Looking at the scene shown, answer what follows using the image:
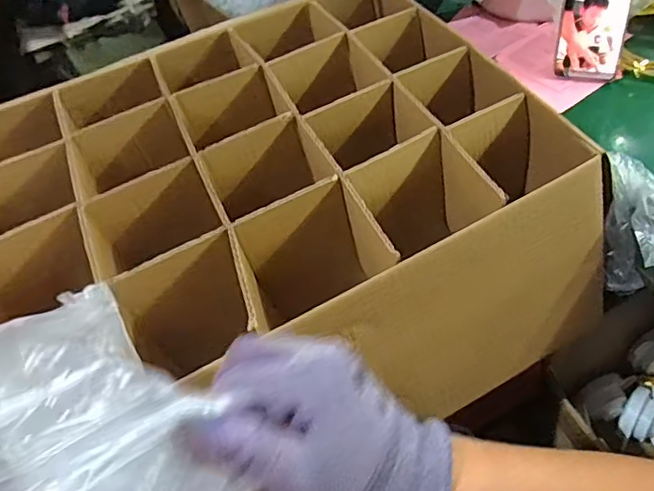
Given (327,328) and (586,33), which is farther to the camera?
(586,33)

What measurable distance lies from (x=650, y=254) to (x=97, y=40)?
5.095 feet

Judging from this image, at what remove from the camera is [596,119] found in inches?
28.76

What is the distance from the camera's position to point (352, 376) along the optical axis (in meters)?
0.279

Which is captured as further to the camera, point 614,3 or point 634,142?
point 634,142

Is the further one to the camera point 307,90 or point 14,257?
point 307,90

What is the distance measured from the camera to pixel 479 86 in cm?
66.3

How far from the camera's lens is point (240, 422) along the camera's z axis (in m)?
0.262

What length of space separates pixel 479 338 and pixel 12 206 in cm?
54.2

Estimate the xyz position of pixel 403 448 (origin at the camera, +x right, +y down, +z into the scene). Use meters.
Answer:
(0.039, 0.097, 0.274)

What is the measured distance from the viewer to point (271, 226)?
0.546 meters

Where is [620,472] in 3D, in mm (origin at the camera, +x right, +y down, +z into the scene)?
(172, 133, 314)

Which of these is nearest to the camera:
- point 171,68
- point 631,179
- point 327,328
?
point 327,328

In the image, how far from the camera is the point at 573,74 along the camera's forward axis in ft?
2.141

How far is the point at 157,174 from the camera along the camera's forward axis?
60.1 cm

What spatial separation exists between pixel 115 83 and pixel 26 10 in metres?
1.047

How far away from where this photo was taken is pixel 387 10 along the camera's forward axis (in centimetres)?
81.9

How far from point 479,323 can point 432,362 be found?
0.218 feet

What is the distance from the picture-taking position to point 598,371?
0.894 metres

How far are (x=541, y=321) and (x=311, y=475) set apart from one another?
0.428 m

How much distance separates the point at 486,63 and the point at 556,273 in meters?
0.256

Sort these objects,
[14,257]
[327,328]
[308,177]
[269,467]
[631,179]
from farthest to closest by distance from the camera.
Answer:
[308,177]
[14,257]
[631,179]
[327,328]
[269,467]

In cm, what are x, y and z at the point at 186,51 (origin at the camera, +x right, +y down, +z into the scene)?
(-17.7, -25.3, 74.6)
